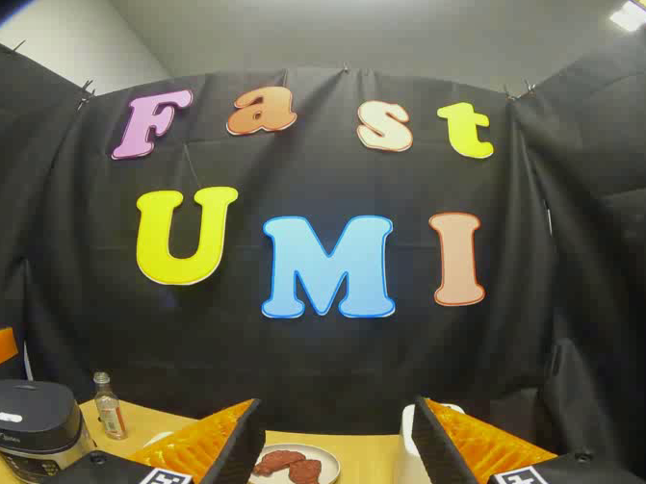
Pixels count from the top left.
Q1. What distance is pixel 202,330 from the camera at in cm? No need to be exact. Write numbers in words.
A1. seventy-five centimetres

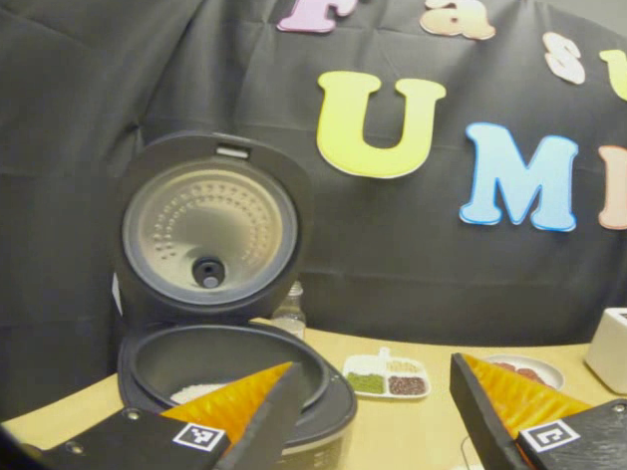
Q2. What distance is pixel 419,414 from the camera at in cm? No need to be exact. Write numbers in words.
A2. forty-five centimetres

